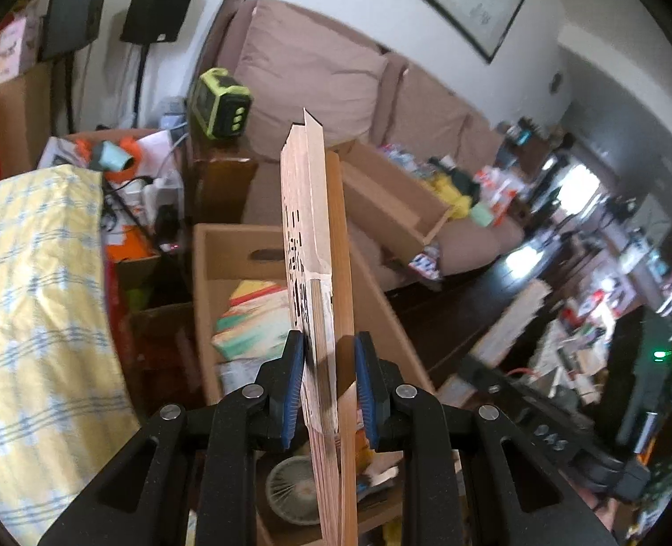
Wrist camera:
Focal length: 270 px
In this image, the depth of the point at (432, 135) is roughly 110 cm.
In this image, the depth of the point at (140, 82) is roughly 52 cm.
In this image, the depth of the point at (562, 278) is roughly 140 cm.
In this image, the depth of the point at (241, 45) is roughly 54 cm.
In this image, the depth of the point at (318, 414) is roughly 11 cm.
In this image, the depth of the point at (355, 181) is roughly 76 cm.
